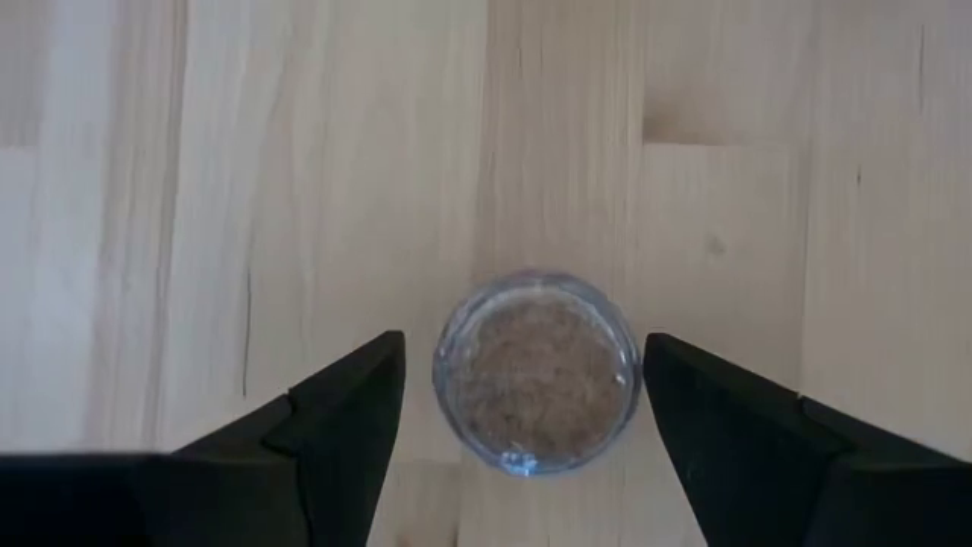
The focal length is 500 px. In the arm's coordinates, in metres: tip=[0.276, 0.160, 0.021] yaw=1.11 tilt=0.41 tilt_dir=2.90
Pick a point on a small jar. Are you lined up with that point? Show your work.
Small jar: pixel (535, 369)
Spot straight below the gripper: (531, 355)
Error right in the image: about 0.000 m
Error up in the image: about -0.001 m
Image right, in the arm's axes = (cos(yaw), sin(yaw)) = (cos(1.11), sin(1.11)) = (0.445, 0.896)
Image up, in the arm's axes = (-sin(yaw), cos(yaw)) = (-0.896, 0.445)
Move = error right * image right + error up * image up = 0.000 * (0.445, 0.896) + (-0.001) * (-0.896, 0.445) = (0.001, 0.000) m
Goal = tip + move = (0.276, 0.160) + (0.001, 0.000) = (0.277, 0.160) m
Distance to move = sqrt(0.001^2 + 0.000^2) = 0.001 m
Lined up (within 0.02 m)? 0.001 < 0.02, so yes
